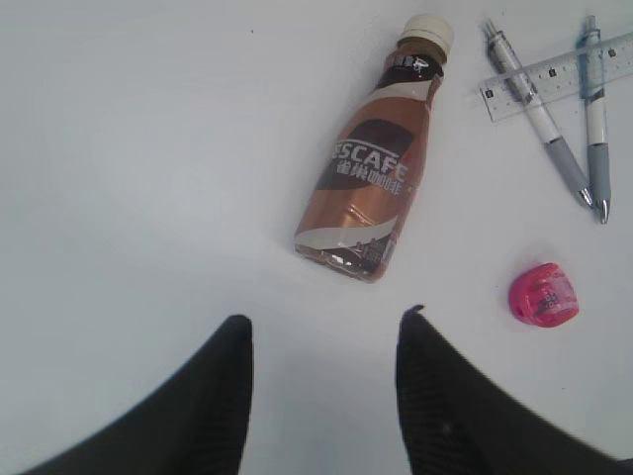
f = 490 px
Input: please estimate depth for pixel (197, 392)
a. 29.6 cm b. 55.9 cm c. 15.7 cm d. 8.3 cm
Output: d
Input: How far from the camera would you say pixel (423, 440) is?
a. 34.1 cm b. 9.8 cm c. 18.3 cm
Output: b
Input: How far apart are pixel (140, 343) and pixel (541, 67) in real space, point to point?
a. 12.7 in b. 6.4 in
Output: a
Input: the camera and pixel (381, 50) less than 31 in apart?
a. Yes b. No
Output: a
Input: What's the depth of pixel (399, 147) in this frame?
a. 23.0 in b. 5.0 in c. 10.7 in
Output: c
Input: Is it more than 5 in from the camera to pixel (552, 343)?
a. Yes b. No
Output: a
